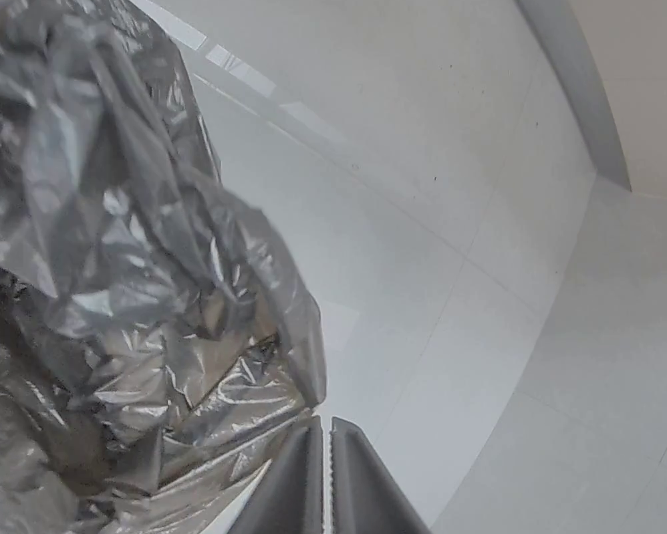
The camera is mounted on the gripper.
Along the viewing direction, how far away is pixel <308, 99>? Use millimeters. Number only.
324
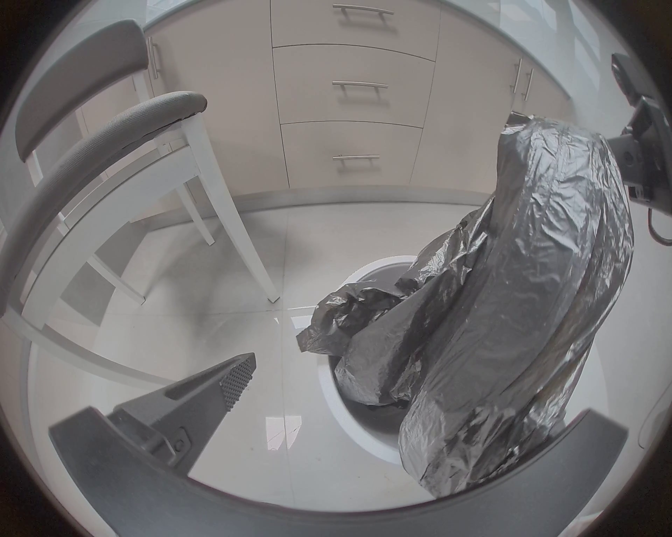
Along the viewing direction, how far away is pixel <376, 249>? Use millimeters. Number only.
581
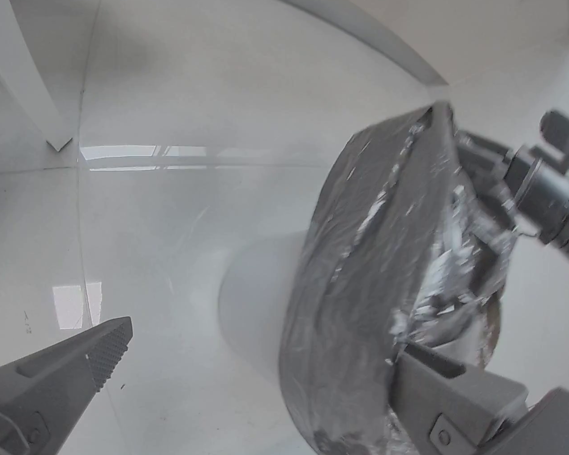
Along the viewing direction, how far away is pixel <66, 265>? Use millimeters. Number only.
185
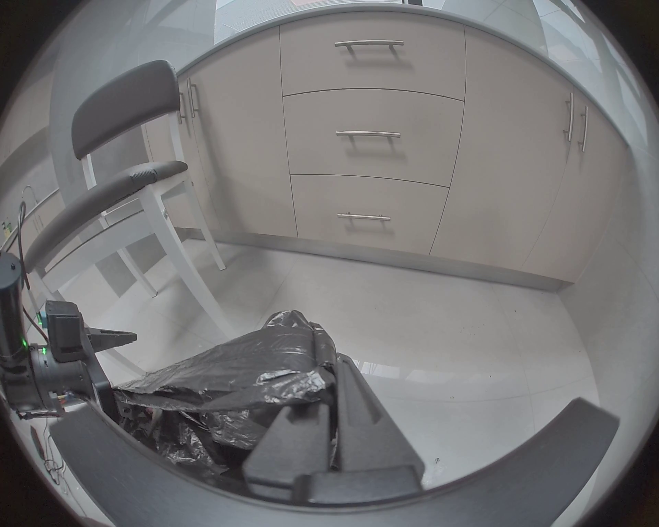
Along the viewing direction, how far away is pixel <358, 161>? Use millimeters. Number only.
423
